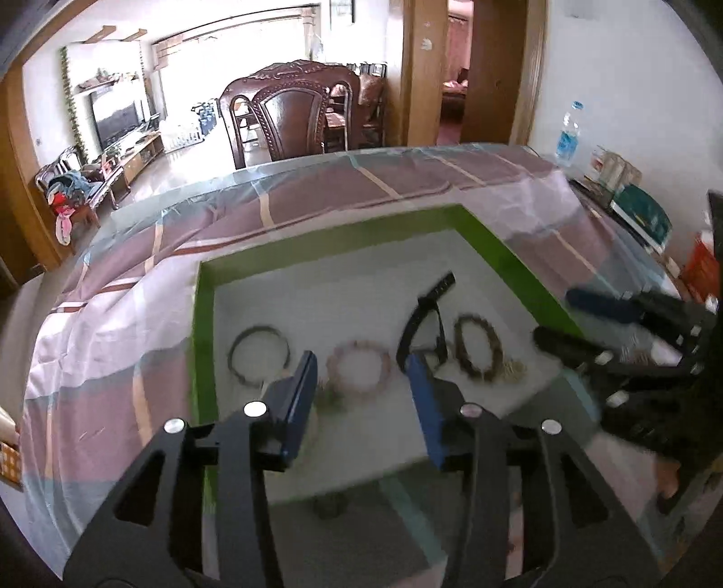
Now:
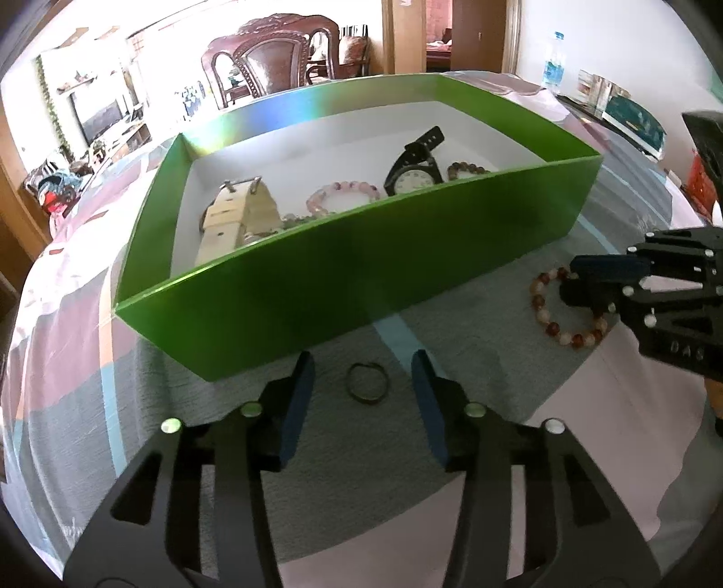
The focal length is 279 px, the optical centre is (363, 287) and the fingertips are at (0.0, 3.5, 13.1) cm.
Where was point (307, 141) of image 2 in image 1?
[328, 274]
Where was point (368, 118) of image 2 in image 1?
[387, 252]
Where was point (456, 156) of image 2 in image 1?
[463, 299]
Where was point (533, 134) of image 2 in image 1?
[532, 297]
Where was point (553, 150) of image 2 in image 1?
[546, 316]
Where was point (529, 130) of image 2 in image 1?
[529, 292]
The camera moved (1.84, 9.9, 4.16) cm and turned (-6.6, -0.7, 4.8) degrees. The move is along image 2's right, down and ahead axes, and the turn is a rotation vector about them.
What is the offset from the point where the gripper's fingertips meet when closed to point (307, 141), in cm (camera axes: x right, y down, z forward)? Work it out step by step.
Match in image 1: (328, 274)
Lens distortion: too large to triangulate
Estimated depth ≈ 24.2 cm
Right of the camera ≈ -5.4 cm
Down from the camera ≈ -14.2 cm
Offset = (right, down, depth) - fingertips = (-5.4, -14.2, 24.2) - (0.0, 3.5, 13.1) = (-5.4, -17.7, 11.1) cm
If I closed now, would that point be between the fingertips? no
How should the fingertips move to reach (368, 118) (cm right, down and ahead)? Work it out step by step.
Match in image 1: (387, 252)
Lens distortion: too large to triangulate
Estimated depth ≈ 24.7 cm
Right of the camera ≈ 0.6 cm
Down from the camera ≈ -17.2 cm
Offset = (right, down, depth) - fingertips = (0.6, -17.2, 24.7) - (0.0, 3.5, 13.1) = (0.6, -20.7, 11.6) cm
If I closed now, would that point be between the fingertips? no
